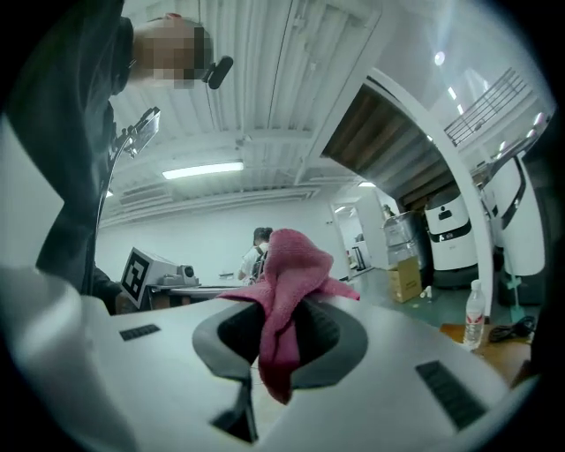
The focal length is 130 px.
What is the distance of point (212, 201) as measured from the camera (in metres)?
2.638

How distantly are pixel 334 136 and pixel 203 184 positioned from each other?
2694 mm

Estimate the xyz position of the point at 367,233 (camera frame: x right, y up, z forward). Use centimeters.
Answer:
(252.0, -30.6, 345.0)

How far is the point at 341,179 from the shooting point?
2976 mm

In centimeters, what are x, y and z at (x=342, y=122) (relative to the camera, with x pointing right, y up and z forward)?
(94.6, 152.7, 162.8)

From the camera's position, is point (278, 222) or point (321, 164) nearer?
point (321, 164)

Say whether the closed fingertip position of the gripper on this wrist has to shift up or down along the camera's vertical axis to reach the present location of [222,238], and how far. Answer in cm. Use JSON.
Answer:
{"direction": "down", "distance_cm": 29.3}

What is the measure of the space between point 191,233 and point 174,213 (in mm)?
706

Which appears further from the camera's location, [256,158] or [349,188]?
[349,188]

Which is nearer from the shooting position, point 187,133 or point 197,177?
point 187,133

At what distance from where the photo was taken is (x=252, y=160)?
227.6 centimetres

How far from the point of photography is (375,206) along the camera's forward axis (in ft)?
10.210

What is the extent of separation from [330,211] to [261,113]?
9.302ft

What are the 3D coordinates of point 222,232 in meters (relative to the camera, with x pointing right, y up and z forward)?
(-1.269, -0.214, 2.796)

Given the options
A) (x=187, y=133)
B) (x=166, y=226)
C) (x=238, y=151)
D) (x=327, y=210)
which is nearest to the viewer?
(x=187, y=133)

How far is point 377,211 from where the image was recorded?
3064mm

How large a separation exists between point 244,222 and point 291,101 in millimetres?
2419

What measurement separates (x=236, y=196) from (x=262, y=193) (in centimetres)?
56.7

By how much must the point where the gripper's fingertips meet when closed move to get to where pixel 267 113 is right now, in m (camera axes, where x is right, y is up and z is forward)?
(-0.161, 1.519, 1.379)

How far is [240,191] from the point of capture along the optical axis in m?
3.049

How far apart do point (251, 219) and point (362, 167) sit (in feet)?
8.328

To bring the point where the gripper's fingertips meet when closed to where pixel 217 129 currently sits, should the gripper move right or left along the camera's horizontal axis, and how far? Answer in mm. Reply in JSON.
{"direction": "left", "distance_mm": 866}

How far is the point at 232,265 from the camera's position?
103.71 inches

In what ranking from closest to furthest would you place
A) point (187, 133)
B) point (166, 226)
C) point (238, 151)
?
point (187, 133)
point (238, 151)
point (166, 226)

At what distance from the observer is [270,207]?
10.518ft

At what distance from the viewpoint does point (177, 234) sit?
2.545 m

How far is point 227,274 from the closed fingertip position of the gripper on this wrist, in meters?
2.868
